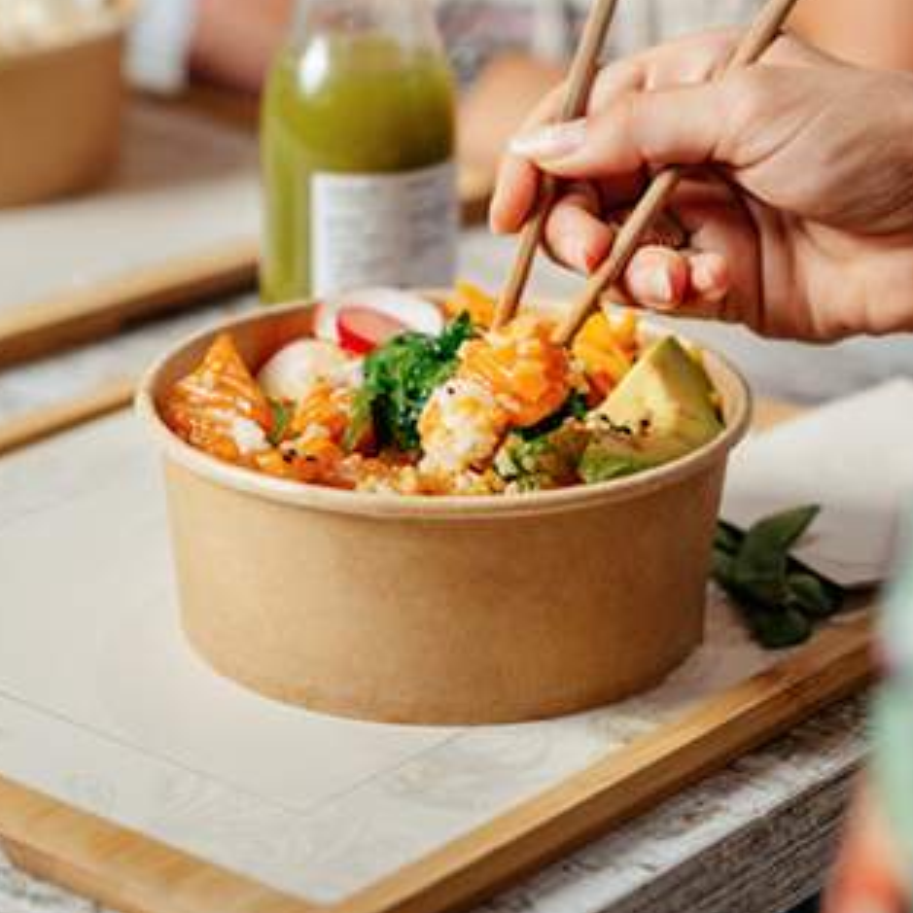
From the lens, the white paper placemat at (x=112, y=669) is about 108.4 cm away.
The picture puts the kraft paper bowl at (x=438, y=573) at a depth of 103.6 cm.
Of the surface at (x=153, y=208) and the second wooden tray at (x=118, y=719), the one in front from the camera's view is the second wooden tray at (x=118, y=719).
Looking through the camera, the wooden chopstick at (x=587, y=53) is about 111.8 cm away.
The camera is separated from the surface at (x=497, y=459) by 104.5 cm.
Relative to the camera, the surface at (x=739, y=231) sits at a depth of 116.9 cm.
